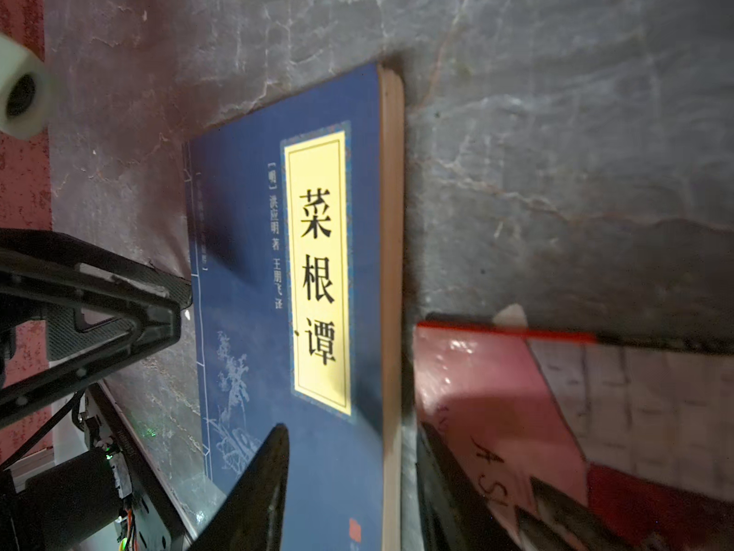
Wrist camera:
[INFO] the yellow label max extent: 0.094 m.
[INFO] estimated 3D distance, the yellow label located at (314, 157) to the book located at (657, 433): 0.116 m.
